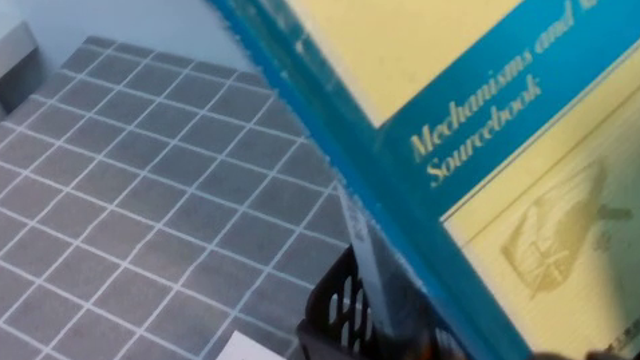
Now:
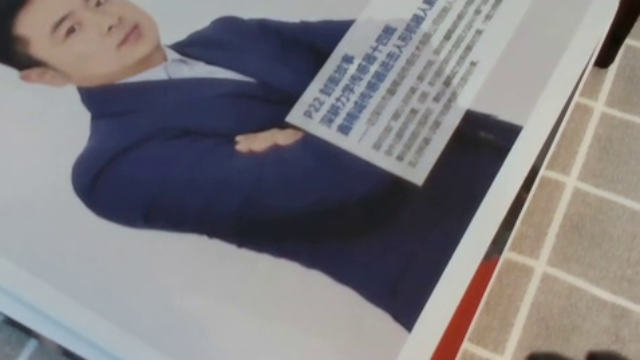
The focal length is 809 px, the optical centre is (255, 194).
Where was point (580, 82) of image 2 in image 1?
out of view
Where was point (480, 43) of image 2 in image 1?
out of view
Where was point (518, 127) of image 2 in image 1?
out of view
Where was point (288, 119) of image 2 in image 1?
out of view
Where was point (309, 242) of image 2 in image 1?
out of view
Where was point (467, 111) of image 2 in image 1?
out of view
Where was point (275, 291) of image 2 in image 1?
out of view
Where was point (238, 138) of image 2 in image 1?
out of view
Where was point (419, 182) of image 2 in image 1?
out of view
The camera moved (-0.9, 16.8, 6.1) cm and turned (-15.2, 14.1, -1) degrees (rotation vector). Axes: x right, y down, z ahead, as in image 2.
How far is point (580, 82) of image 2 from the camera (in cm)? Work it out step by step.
Same point in image 1: out of view, so can't triangulate
Depth by eye ≈ 28.6 cm
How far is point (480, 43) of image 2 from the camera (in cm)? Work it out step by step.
Same point in image 1: out of view, so can't triangulate
Depth by eye ≈ 29.0 cm
